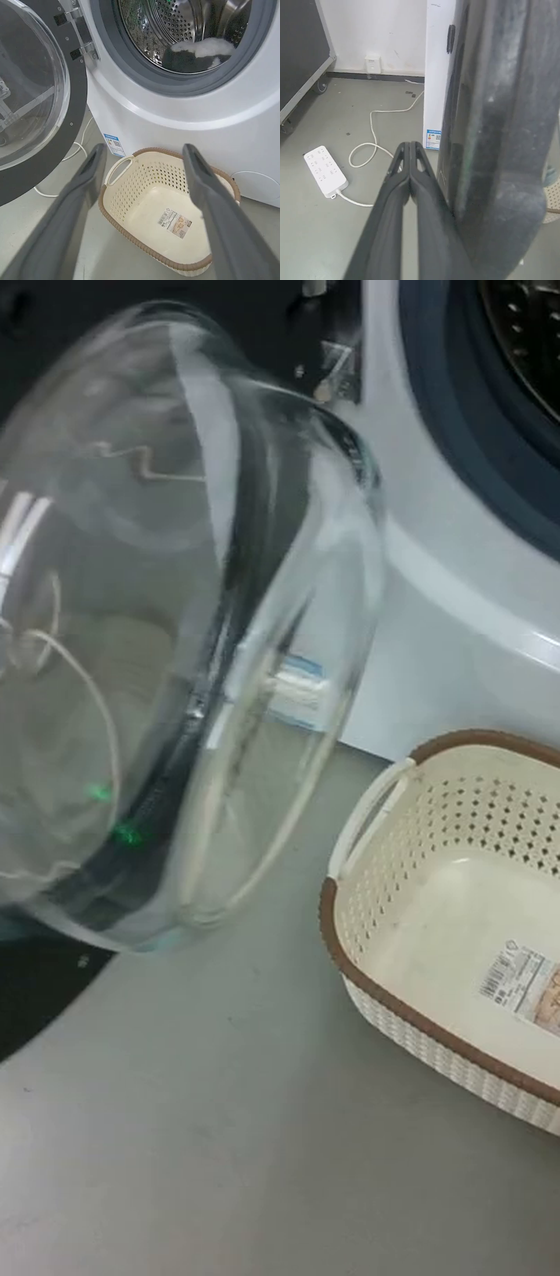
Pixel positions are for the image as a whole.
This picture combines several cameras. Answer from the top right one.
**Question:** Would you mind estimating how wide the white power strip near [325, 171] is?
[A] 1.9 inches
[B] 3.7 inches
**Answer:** B

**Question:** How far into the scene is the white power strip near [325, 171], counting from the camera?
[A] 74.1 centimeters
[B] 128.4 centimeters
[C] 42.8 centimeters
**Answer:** A

